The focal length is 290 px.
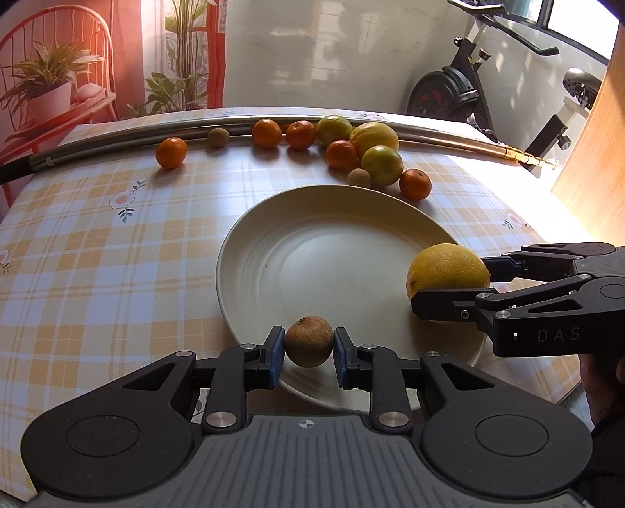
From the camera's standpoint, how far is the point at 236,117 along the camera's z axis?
13.60 inches

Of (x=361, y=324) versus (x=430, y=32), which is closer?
(x=361, y=324)

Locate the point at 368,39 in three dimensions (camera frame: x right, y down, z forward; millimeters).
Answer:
(307, -1139, 1130)

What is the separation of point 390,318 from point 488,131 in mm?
904

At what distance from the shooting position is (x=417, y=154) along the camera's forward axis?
0.40 m

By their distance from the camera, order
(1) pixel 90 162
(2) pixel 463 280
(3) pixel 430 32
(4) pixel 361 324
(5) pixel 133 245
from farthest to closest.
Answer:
1. (3) pixel 430 32
2. (1) pixel 90 162
3. (5) pixel 133 245
4. (4) pixel 361 324
5. (2) pixel 463 280

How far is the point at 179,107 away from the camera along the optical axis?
896 millimetres

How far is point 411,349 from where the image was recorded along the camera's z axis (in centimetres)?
18.5

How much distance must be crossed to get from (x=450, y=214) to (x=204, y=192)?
0.27m

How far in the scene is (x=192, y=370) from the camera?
0.286 feet

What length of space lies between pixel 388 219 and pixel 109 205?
0.920ft

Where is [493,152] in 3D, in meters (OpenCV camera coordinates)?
(0.372, -0.223, 0.467)

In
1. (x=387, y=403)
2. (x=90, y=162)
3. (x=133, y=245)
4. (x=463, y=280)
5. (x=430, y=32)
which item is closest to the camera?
(x=387, y=403)

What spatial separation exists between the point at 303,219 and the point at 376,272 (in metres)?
0.08

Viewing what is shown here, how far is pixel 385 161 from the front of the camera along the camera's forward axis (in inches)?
11.54

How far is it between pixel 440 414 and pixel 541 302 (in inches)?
3.39

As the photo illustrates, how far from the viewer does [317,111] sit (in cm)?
48.1

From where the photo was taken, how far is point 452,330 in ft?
0.63

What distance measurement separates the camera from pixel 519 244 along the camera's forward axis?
294 mm

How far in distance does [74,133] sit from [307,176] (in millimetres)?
461

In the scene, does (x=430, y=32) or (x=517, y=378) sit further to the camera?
(x=430, y=32)

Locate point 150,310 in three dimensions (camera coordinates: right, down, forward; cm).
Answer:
(-11.1, 3.2, 18.5)

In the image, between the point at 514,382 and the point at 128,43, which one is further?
the point at 128,43
